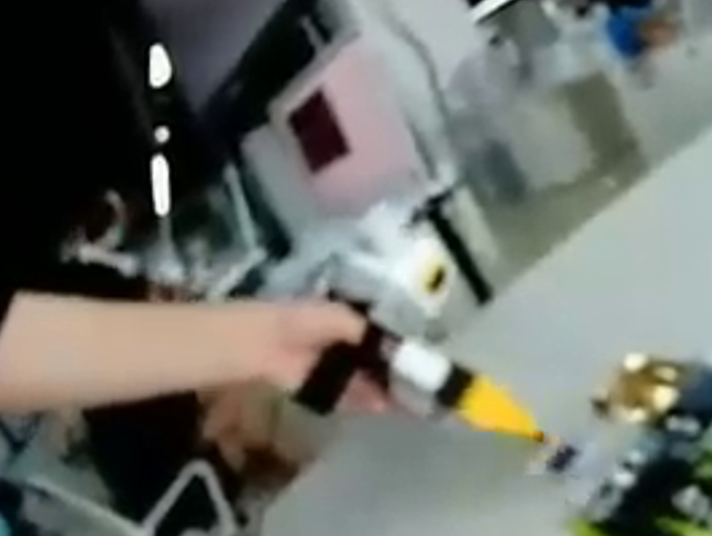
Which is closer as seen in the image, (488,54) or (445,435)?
(445,435)

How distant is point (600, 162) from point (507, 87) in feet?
2.808

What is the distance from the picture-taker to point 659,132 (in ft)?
8.335

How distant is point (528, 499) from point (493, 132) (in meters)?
3.746

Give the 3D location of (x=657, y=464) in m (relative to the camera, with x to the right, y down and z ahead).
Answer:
(0.162, 0.108, 0.265)

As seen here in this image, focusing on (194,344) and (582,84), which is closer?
(194,344)

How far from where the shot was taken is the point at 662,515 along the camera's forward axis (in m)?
0.232

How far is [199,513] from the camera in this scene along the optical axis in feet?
4.906

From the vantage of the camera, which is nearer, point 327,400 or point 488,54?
point 327,400

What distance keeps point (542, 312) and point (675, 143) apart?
2.483m

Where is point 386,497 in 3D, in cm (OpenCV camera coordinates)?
(1.8, 18.0, 43.1)

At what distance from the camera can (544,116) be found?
3.457 metres

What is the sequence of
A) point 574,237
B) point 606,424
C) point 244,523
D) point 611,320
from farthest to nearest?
point 244,523
point 574,237
point 611,320
point 606,424

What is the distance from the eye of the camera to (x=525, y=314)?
0.563 m

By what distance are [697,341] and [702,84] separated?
8.028 feet

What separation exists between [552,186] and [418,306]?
11.729ft

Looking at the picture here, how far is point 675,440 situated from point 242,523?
159.5cm

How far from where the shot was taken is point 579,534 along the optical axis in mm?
263

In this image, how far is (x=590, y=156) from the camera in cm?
342.3

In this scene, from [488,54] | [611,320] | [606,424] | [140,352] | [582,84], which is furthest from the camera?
[488,54]

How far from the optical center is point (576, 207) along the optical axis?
3053mm

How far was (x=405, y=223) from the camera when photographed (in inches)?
15.76

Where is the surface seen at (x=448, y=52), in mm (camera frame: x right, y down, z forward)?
(613, -1738, 4335)
